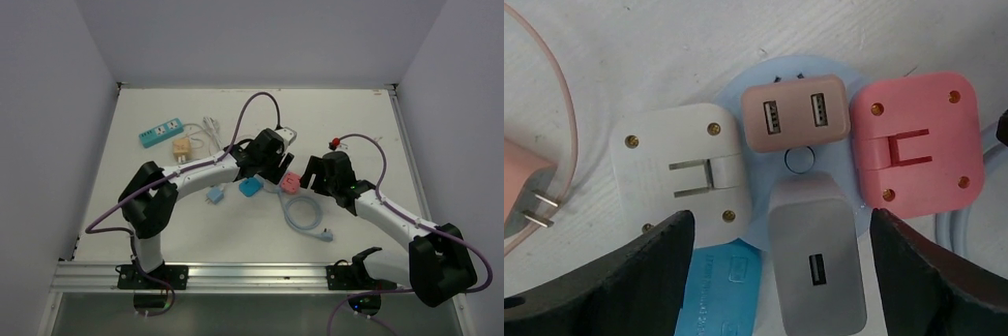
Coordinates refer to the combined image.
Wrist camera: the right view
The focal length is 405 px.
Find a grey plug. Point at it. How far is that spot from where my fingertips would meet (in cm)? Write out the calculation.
Where the fingertips would meet: pixel (783, 214), depth ≈ 14.8 cm
Grey plug: pixel (816, 257), depth ≈ 14.6 cm
Ahead = object depth − fingertip depth = 14.6 − 14.8 = -0.2 cm
Right of the fingertips ≈ 1.2 cm
Down from the fingertips ≈ 1.5 cm
Total distance = √(ahead² + right² + down²) = √((-0.2)² + 1.2² + 1.5²) = 1.9 cm
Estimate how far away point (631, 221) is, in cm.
17.8
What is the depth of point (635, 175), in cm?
17.6
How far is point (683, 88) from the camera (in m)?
0.220
